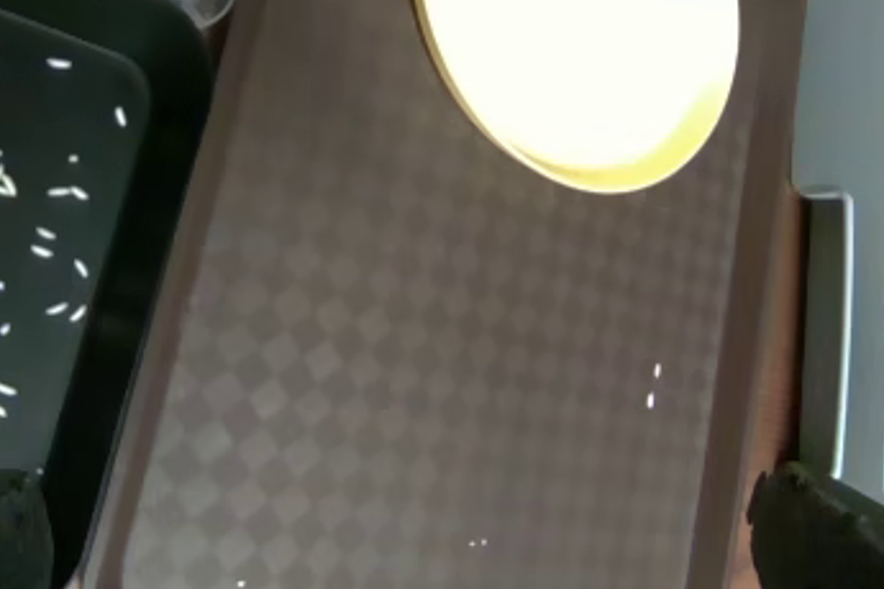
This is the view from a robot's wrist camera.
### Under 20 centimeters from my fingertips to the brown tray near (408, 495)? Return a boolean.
False

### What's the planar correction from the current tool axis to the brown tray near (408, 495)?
0.5 centimeters to the right, 17.2 centimeters down

